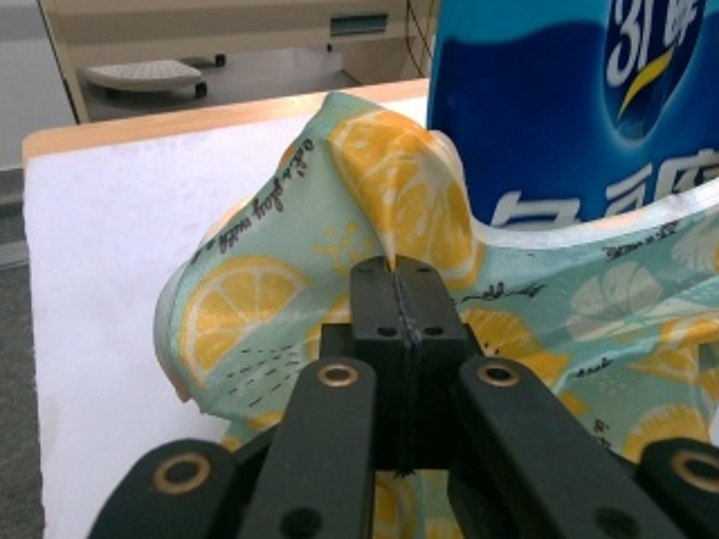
> What's the depth to the cloth located at 246,326?
approx. 4.7 in
> distance camera the package located at 583,102
approx. 5.5 in
> camera to pixel 261,311 distance pls
approx. 4.8 in
> the depth at pixel 605,257?
approx. 5.6 in
> How far does pixel 715,227 lie from the point of view of this shot?
approx. 6.1 in
> How long would a straight line from pixel 625,297 to the package located at 583,102 be?
approx. 2.4 in
